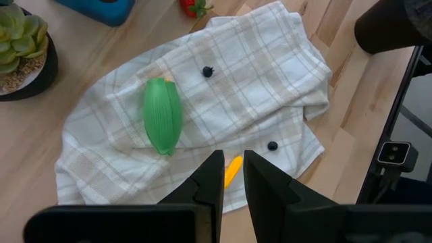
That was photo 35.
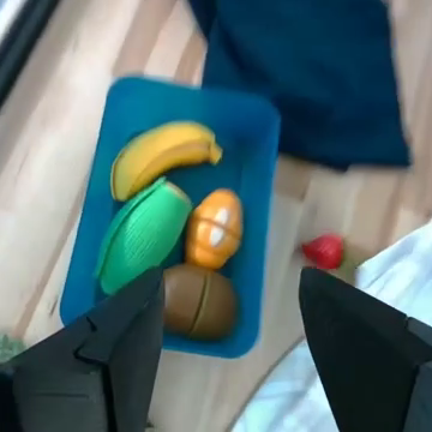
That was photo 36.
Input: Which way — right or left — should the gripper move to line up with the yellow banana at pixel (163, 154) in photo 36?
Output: left
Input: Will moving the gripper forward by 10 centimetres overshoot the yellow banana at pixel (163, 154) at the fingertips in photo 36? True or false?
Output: false
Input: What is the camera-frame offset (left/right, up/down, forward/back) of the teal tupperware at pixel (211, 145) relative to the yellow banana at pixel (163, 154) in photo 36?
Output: right: 3.9 centimetres, up: 1.1 centimetres and forward: 2.1 centimetres
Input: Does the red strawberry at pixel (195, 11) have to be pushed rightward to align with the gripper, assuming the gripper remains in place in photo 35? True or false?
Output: true
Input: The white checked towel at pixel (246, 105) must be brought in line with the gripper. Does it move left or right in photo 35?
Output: left
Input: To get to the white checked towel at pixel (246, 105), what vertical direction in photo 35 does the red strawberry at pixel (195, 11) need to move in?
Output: down
